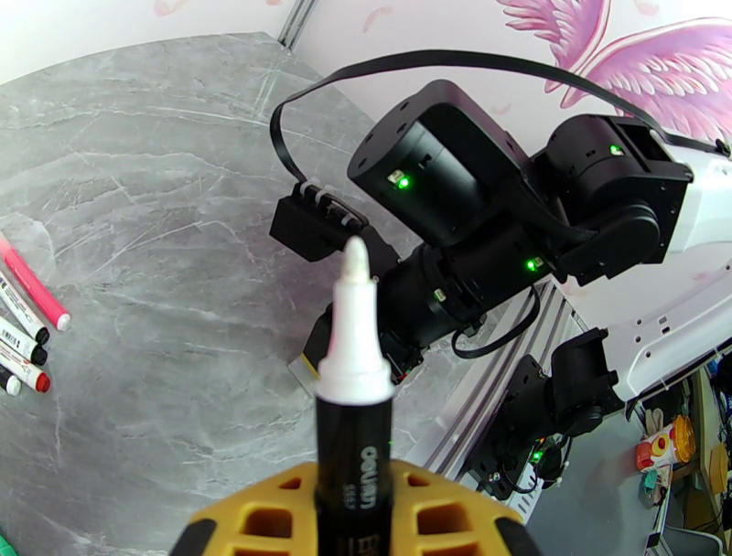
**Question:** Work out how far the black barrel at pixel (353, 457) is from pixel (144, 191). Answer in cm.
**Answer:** 37 cm

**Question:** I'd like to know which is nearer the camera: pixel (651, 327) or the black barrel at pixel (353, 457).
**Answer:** The black barrel at pixel (353, 457)

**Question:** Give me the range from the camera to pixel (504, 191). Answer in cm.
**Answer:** 17 cm

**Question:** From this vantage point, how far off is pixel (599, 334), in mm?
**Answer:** 303 mm

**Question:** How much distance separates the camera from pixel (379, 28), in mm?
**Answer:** 589 mm

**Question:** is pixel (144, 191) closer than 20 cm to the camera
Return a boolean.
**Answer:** False

